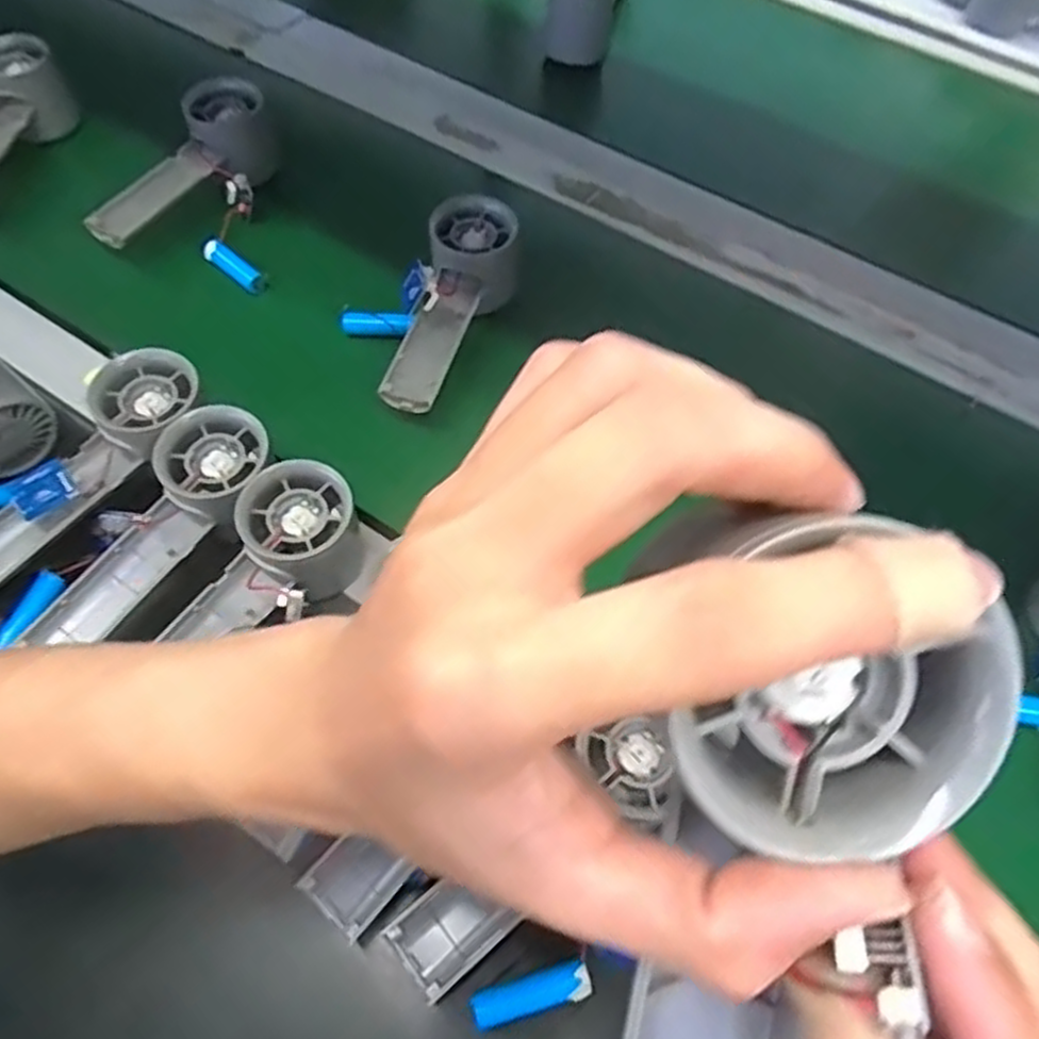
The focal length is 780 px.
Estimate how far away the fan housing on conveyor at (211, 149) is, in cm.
56.7
